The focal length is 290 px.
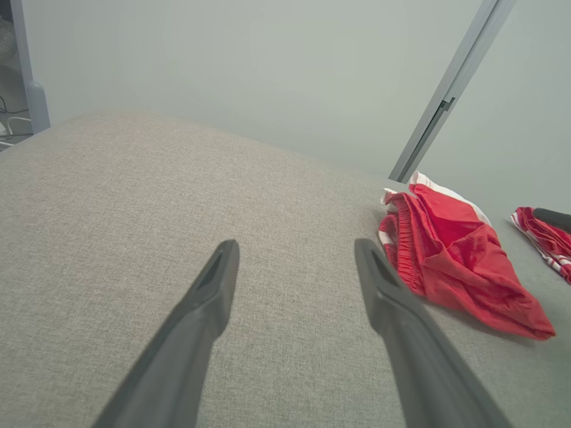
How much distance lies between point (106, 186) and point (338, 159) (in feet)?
2.027

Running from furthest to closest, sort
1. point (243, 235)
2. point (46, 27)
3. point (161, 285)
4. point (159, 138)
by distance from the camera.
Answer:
point (46, 27) > point (159, 138) > point (243, 235) > point (161, 285)

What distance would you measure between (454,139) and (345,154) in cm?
29.8

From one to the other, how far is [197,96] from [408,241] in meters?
0.656

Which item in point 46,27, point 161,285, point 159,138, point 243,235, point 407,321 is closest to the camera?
point 407,321

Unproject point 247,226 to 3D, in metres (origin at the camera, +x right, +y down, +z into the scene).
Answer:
(-0.038, 0.012, 0.300)

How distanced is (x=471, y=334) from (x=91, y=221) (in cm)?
35.6

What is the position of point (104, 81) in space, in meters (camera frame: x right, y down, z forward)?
(-0.448, -0.328, 0.734)

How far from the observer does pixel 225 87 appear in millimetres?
725

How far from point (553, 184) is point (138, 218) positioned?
3.539 ft

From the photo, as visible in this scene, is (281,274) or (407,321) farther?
(281,274)

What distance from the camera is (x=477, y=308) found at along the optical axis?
26.0 cm

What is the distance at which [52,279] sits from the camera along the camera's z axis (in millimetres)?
213

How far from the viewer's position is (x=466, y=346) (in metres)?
0.253

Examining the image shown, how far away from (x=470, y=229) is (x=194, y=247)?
258 millimetres

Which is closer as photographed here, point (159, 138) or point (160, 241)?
point (160, 241)

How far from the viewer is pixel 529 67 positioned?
2.119ft

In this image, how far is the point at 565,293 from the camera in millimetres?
359

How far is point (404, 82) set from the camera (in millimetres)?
689

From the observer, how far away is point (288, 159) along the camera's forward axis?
1.550 ft

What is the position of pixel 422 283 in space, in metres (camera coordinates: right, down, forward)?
(0.126, 0.064, 0.265)

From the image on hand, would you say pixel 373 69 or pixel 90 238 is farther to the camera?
pixel 373 69

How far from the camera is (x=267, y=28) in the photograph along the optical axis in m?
0.646
